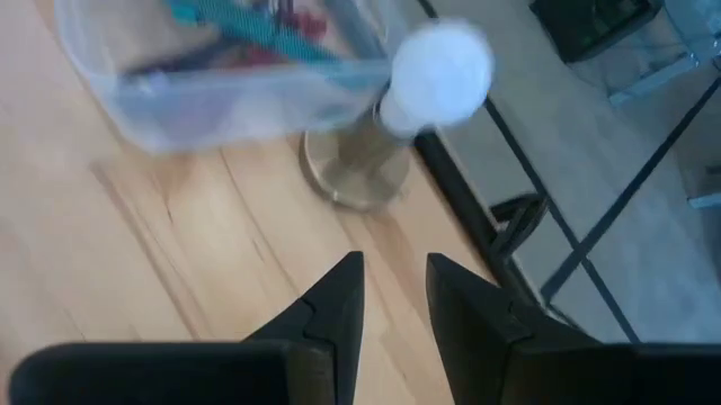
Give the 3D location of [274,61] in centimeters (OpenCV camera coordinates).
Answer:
(-7.0, -11.2, 28.8)

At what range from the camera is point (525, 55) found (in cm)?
218.7

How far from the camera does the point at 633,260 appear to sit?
2.059m

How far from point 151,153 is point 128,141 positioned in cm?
1.6

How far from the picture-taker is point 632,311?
1906 mm

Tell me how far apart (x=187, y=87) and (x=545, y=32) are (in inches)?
109.79

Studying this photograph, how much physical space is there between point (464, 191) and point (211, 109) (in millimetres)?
240

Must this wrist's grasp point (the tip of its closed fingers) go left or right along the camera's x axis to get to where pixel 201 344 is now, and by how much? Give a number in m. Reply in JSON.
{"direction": "left", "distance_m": 0.027}

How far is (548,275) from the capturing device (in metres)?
1.675

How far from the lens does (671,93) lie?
10.070ft

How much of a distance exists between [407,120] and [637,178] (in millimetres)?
2754

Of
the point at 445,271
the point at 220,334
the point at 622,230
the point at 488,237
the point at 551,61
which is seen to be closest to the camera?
the point at 445,271

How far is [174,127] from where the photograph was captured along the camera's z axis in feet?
0.723

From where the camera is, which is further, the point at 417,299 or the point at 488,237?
the point at 488,237

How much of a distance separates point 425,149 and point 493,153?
5.024 feet

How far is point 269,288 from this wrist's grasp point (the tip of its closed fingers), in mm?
174

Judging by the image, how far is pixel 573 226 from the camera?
6.186ft

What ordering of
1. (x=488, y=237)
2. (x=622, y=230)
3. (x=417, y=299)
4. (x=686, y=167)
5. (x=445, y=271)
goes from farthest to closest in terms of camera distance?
(x=686, y=167), (x=622, y=230), (x=488, y=237), (x=417, y=299), (x=445, y=271)

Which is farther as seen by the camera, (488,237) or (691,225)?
(691,225)

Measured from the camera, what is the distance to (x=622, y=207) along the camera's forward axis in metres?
2.169

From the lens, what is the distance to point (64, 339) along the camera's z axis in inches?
7.90

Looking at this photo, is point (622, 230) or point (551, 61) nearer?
point (622, 230)

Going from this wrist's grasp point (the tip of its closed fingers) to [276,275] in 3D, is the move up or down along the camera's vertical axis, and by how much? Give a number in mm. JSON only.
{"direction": "down", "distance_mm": 33}

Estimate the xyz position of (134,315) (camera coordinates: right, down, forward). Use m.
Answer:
(-0.137, 0.067, 0.218)

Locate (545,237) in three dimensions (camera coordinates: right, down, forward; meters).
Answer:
(0.873, 0.163, 1.748)

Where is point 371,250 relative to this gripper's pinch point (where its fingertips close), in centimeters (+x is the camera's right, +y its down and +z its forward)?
(-0.4, 2.0, 19.8)

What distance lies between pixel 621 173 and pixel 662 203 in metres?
0.440
